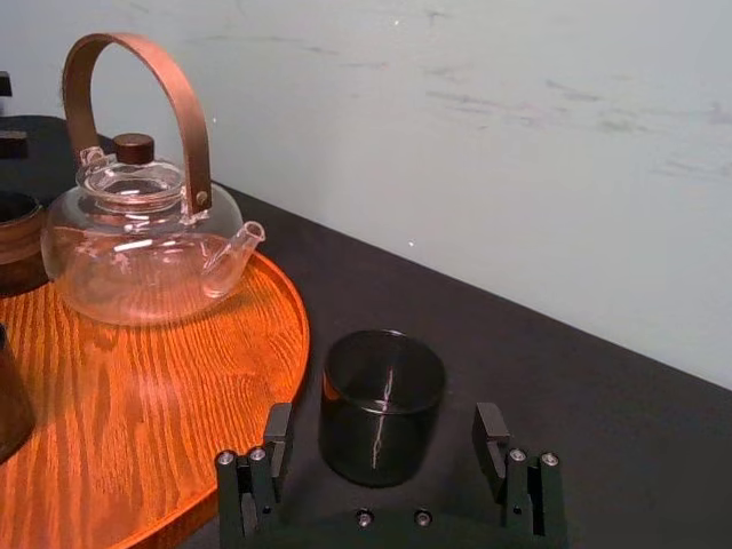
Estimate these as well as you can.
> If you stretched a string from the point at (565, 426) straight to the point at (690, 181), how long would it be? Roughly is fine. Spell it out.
Twenty centimetres
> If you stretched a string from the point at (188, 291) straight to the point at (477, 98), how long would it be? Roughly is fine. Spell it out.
Twenty-eight centimetres
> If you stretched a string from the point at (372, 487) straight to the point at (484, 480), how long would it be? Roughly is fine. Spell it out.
Six centimetres
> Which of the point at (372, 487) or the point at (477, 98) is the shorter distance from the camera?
The point at (372, 487)
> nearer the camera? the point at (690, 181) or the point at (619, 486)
The point at (619, 486)
